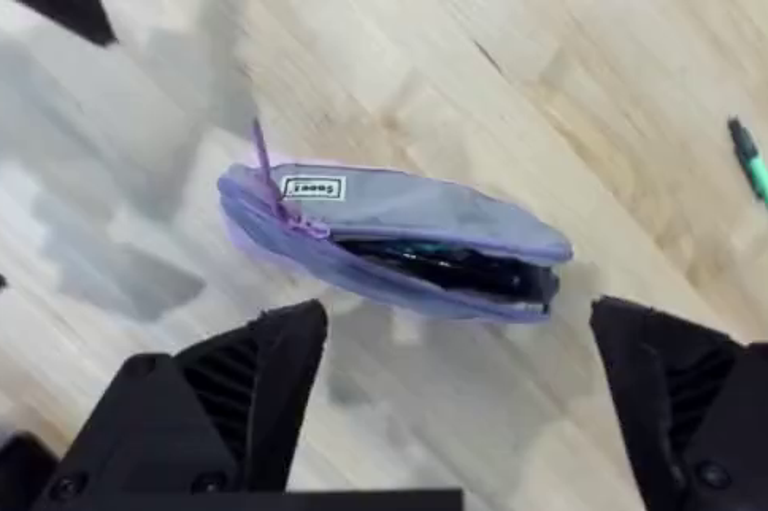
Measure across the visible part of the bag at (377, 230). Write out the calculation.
Actual size ≈ 21.9 cm
Endpoints: (218, 183), (557, 283)
Apparent size = √((557 − 218)² + (283 − 183)²) = 353 px
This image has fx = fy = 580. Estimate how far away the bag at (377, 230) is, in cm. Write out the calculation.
Distance from the camera = focal length × actual size ÷ apparent size = 580 × 21.9 ÷ 353 = 36.0 cm
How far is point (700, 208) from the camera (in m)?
0.44
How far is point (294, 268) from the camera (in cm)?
40.8
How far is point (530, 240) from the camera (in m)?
0.33
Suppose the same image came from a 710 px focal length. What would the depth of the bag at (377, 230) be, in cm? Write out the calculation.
Distance from the camera = focal length × actual size ÷ apparent size = 710 × 21.9 ÷ 353 = 44.0 cm
